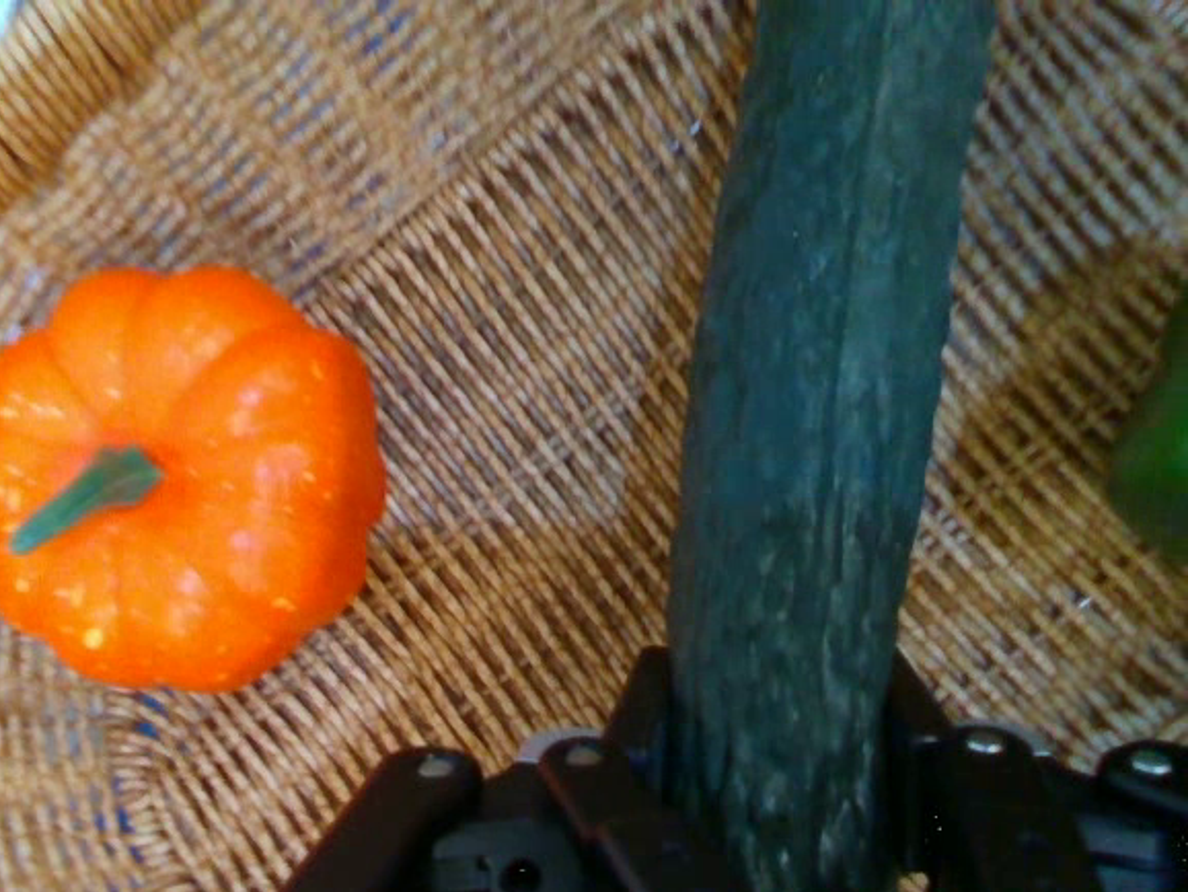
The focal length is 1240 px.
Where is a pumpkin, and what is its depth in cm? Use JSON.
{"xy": [177, 475], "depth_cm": 22.1}
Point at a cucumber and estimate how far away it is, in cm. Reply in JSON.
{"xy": [819, 471], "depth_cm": 14.9}
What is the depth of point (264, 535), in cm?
22.1
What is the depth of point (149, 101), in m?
0.237
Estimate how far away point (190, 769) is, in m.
0.269
